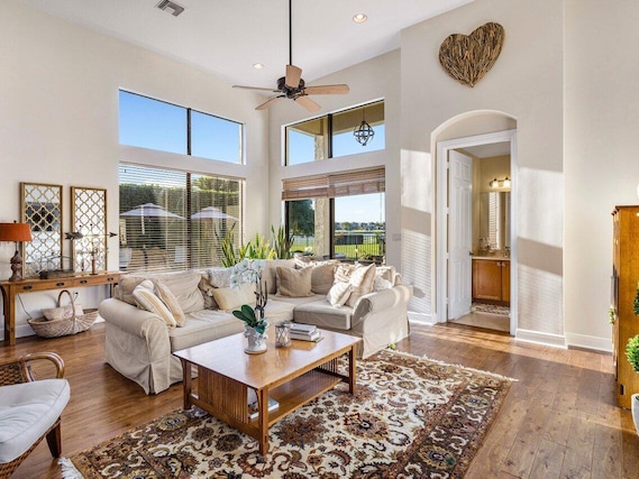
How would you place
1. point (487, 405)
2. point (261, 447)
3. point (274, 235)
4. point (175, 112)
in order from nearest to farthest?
point (261, 447), point (487, 405), point (175, 112), point (274, 235)

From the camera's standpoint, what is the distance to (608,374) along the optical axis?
325cm

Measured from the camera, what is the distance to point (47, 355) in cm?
211

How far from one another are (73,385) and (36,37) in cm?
440

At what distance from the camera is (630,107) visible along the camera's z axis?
373 centimetres

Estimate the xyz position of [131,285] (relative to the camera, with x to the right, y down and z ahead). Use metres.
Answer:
(-1.83, 0.45, 3.42)

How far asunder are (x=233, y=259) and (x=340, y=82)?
3679 millimetres

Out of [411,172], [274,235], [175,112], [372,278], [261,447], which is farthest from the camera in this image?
[274,235]

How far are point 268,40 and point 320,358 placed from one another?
15.6 feet

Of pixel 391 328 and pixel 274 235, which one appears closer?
pixel 391 328

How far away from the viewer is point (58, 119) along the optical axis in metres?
4.68

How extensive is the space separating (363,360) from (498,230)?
4.64 metres

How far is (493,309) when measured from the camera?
611 cm

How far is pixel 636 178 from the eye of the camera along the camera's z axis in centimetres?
373

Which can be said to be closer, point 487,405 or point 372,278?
point 487,405

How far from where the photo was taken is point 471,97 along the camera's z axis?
4561 millimetres

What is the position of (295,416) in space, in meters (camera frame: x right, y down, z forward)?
(-0.17, 1.25, 2.50)

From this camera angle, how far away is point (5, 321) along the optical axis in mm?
4198

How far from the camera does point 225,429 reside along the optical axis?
2.35 meters

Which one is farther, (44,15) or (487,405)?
(44,15)

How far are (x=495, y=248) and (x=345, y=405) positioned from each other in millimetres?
5387

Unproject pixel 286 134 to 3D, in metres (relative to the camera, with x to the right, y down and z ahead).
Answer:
(-0.67, -2.17, 7.27)

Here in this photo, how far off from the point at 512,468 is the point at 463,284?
376 centimetres
